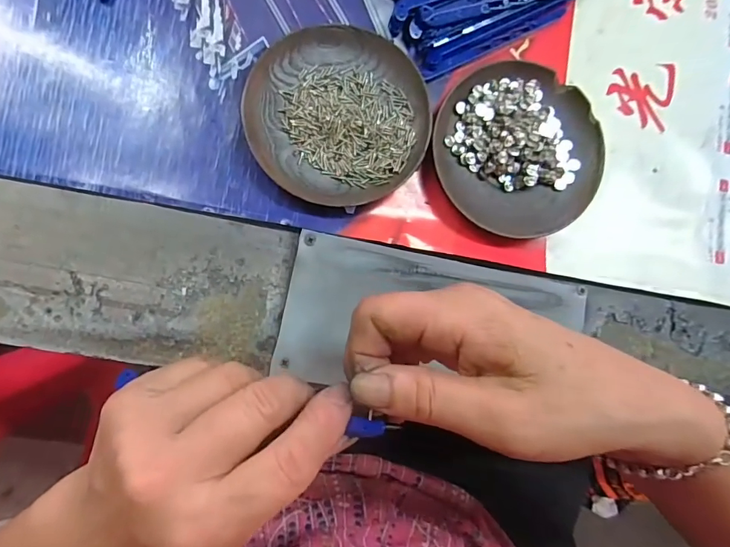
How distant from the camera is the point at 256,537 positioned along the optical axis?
0.321 metres

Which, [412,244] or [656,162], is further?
[656,162]

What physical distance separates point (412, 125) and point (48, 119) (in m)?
0.231

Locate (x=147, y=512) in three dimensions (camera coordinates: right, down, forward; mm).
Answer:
(-70, 77, 141)

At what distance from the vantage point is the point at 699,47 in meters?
0.342

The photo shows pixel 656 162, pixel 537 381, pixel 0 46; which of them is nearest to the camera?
pixel 537 381

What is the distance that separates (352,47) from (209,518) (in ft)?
0.901

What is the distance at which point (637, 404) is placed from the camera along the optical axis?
174 mm

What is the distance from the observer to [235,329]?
0.913ft

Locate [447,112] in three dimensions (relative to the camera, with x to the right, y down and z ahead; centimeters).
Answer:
(5.3, -10.6, 29.4)

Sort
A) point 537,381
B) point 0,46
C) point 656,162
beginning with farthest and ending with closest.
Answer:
point 656,162 → point 0,46 → point 537,381

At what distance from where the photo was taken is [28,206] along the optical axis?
0.852 feet

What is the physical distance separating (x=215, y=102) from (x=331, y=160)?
85 mm

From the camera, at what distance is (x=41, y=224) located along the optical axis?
0.850 ft

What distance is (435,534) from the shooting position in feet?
1.103

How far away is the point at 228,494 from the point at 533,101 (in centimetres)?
29.4

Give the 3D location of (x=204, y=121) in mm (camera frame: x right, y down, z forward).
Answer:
(-104, -99, 280)

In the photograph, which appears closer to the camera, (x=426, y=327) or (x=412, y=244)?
(x=426, y=327)

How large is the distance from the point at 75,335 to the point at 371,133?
0.733ft

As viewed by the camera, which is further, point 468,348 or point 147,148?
point 147,148

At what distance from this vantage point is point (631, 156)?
330 millimetres

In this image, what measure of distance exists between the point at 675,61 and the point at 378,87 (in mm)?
222

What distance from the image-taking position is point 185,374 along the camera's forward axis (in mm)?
179
